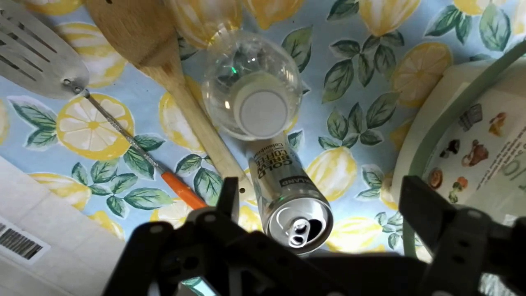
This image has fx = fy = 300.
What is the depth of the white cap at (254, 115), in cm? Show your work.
Actual size ≈ 2.7 cm
Opposite edges: (234, 118), (288, 111)
Apparent size = sqrt((288 - 234)^2 + (118 - 111)^2) = 54 px
Distance = focal length * actual size / apparent size = 300 * 2.7 / 54 = 15.0 cm
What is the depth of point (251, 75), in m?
0.154
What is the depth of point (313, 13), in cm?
31.6
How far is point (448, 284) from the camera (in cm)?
7.3
